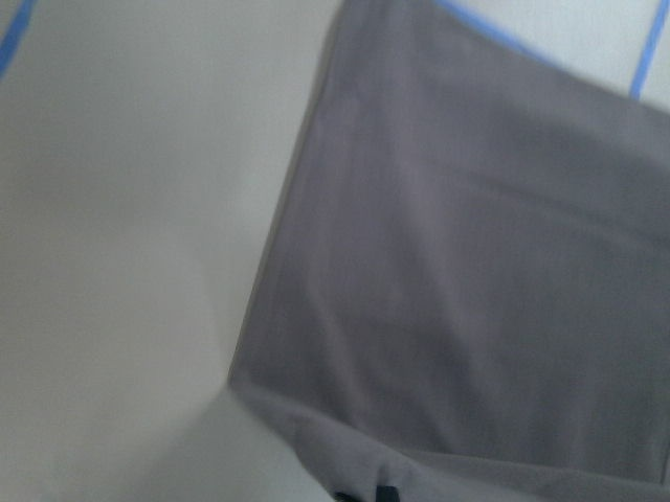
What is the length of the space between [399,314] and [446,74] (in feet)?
0.568

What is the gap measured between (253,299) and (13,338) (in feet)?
0.474

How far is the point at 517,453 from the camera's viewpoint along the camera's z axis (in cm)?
35.0

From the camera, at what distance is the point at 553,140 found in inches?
14.28

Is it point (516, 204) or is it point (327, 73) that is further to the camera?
point (516, 204)

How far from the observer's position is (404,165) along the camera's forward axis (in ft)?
1.111

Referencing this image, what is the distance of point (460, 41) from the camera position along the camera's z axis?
348 mm

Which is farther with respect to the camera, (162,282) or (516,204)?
(516,204)

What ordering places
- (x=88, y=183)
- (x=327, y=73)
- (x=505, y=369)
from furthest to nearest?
(x=505, y=369), (x=327, y=73), (x=88, y=183)

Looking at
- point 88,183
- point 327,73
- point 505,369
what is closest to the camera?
point 88,183

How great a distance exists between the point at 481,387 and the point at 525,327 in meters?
0.056

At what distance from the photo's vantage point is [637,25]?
14.78 inches

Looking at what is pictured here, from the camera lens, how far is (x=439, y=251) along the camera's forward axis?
341mm

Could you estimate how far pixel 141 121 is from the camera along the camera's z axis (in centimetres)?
30.9

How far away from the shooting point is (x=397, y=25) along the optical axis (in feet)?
1.111

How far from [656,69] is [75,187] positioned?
431mm

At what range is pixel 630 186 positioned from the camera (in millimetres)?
375

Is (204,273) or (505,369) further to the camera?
(505,369)

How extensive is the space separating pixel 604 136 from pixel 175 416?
0.367 m

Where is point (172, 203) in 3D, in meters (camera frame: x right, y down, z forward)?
(-0.104, -0.032, 0.311)

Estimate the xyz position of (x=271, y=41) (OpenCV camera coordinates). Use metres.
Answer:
(-0.043, -0.142, 0.326)

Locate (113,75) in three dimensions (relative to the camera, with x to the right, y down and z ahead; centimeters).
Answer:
(-14.0, -11.2, 30.7)

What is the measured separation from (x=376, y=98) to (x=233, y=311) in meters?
0.174
